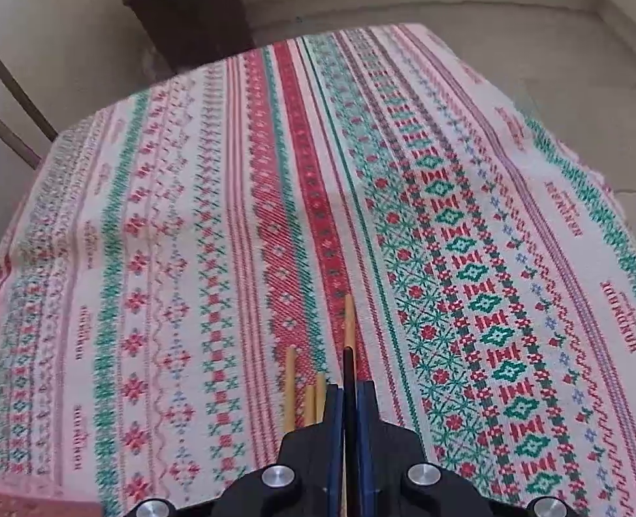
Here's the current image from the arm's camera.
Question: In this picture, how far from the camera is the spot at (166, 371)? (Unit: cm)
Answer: It's 20.3 cm away.

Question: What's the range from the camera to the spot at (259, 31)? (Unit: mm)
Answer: The camera is 988 mm from the spot at (259, 31).

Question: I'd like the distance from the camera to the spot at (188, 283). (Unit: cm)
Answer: It's about 22.9 cm away.

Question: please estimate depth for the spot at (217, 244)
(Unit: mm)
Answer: Roughly 234 mm.

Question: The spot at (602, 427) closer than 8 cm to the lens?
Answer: nope

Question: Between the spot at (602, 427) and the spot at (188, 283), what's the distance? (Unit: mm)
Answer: Looks like 231 mm.

